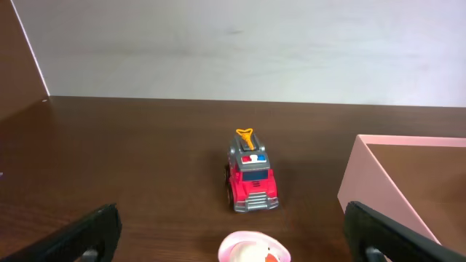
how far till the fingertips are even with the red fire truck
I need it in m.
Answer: The gripper's remaining advance to be level with the red fire truck is 0.170m.
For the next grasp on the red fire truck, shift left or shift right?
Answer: The lateral correction needed for the red fire truck is to the right.
